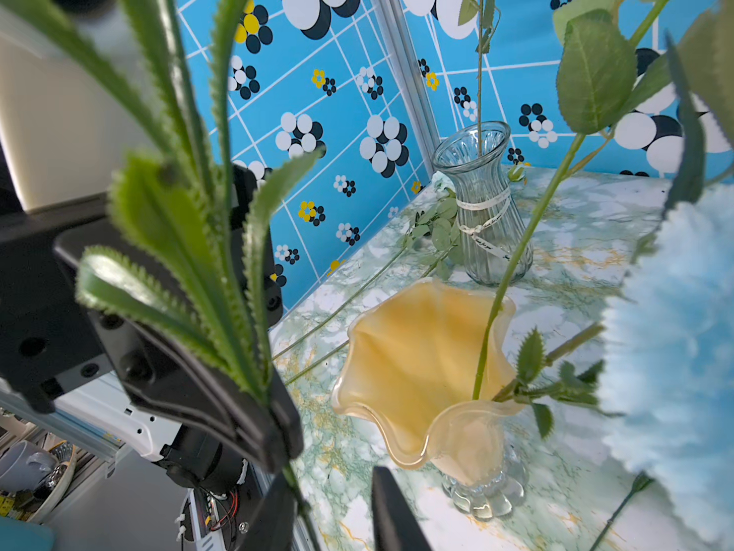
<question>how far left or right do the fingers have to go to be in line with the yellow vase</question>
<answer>7.0 centimetres to the right</answer>
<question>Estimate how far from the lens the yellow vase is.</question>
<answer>Approximately 21.2 centimetres</answer>
